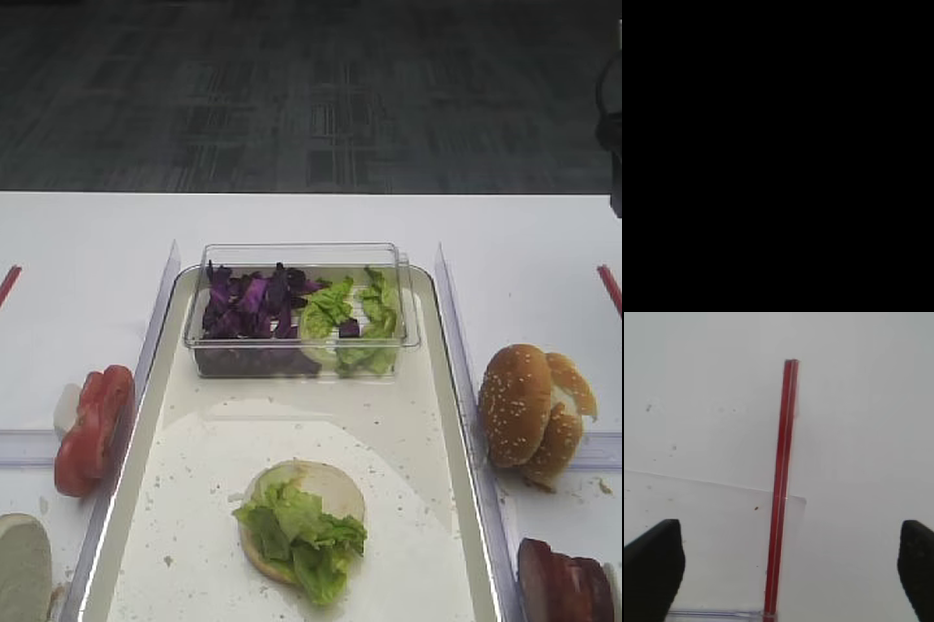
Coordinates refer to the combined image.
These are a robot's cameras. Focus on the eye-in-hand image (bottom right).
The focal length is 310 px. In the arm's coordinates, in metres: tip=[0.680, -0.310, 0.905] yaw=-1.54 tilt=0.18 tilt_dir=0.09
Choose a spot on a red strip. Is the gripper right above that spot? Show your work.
Red strip: pixel (782, 487)
Where the gripper would land: (792, 465)
Offset right in the picture ≈ -0.008 m
Offset up in the picture ≈ -0.018 m
Picture right, in the arm's axes = (cos(yaw), sin(yaw)) = (cos(-1.54), sin(-1.54)) = (0.031, -1.000)
Picture up, in the arm's axes = (-sin(yaw), cos(yaw)) = (1.000, 0.031)
Move = offset right × picture right + offset up × picture up = -0.008 × (0.031, -1.000) + (-0.018) × (1.000, 0.031) = (-0.018, 0.007) m
Target = tip + move = (0.680, -0.310) + (-0.018, 0.007) = (0.662, -0.303) m
Length of the move = √((-0.018)² + 0.007²) = 0.019 m
Lined up (within 0.02 m)? 0.019 < 0.02, so yes
